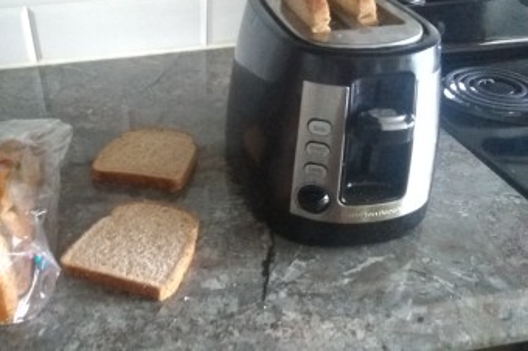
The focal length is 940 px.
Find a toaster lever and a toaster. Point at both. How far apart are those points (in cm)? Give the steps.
Toaster lever: at (384, 126), depth ≈ 78.3 cm
Toaster: at (334, 120), depth ≈ 79.7 cm
Gap across the image ≈ 3.9 cm
Depth gap = 79.7 - 78.3 = 1.4 cm
Straight-line distance = sqrt(gap across the image^2 + depth gap^2) = sqrt(3.9^2 + 1.4^2) = 4.1 cm
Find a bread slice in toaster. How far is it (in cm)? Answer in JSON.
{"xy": [306, 3], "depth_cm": 83.7}
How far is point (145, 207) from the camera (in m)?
0.908
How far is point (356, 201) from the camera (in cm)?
82.8
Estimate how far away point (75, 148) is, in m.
1.037
